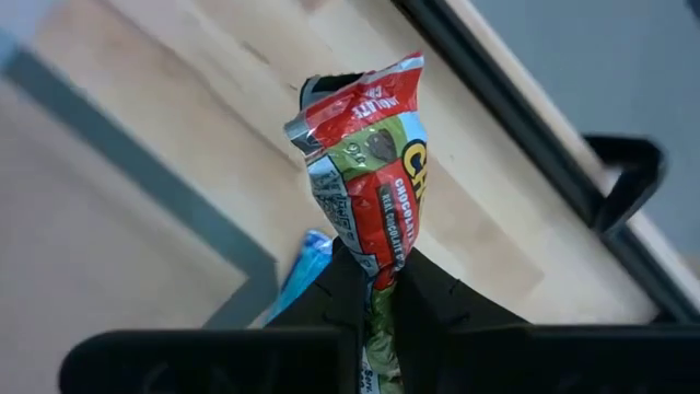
Is the spot at pixel <25, 325> farther from the camera than the red-and-green bar seen at <368, 159>, or is it the other way around?
Answer:
the spot at pixel <25, 325>
Would the spot at pixel <60, 207> be farther from the viewpoint than the spot at pixel <401, 317>?
Answer:
yes
Need depth of the spot at pixel <183, 213> from the camera.
Answer:
24.9cm
i need the depth for the spot at pixel <456, 137>
Answer:
26.7cm
If I'm looking through this camera, how far away is the spot at pixel <231, 116>?
Answer:
24.3cm
Give an estimate of the distance between the red-and-green bar seen at <368, 159> and the spot at pixel <401, 317>.
Answer:
3.8cm
